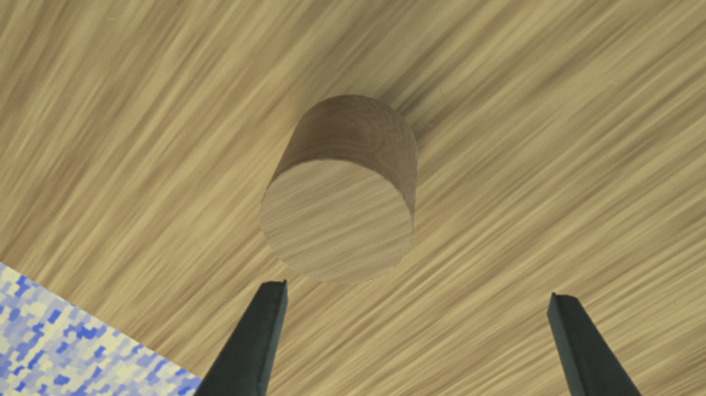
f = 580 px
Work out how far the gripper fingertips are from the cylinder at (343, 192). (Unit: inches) about 2.1 in
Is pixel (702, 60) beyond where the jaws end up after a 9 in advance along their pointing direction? nope
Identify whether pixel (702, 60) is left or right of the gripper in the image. right
